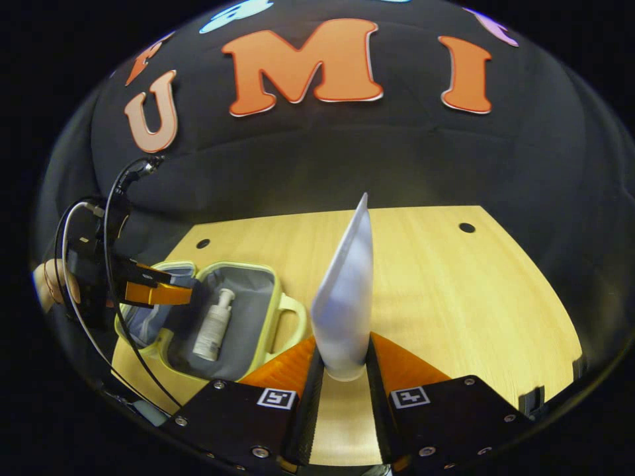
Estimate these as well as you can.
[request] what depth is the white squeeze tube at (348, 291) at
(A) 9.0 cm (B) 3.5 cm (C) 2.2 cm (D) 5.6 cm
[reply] (A) 9.0 cm
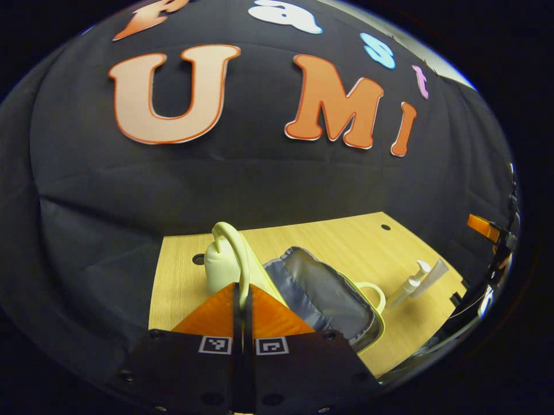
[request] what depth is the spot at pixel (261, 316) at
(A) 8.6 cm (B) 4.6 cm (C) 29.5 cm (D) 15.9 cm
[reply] (A) 8.6 cm
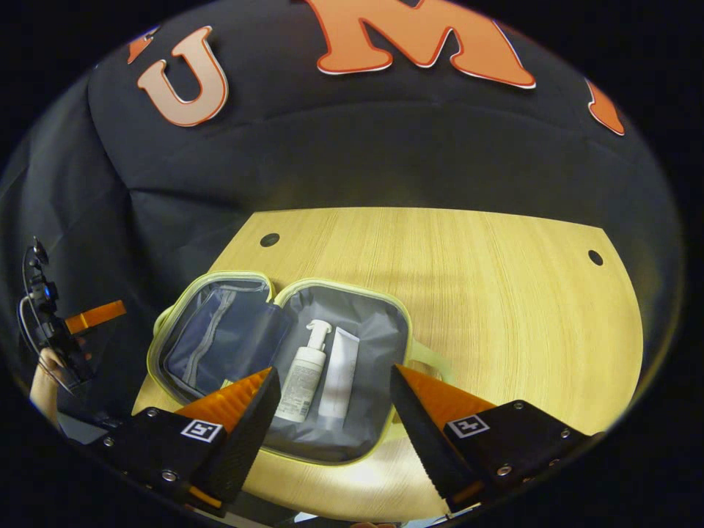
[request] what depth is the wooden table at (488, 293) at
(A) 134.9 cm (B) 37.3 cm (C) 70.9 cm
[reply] (B) 37.3 cm
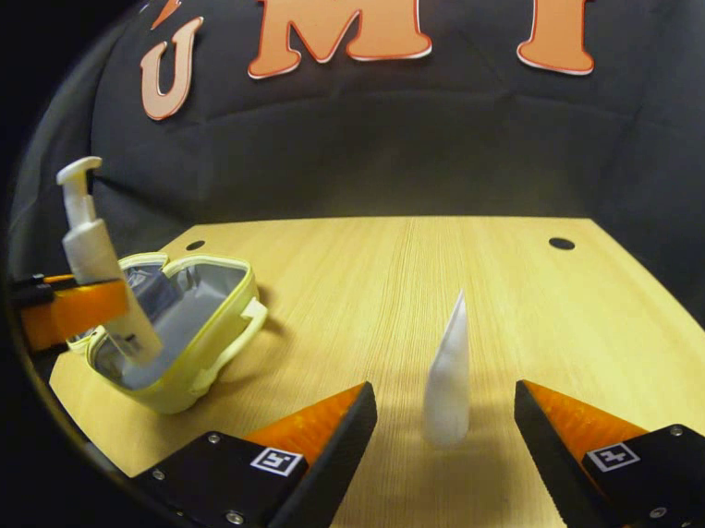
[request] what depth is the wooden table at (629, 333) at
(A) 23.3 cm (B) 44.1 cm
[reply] (A) 23.3 cm
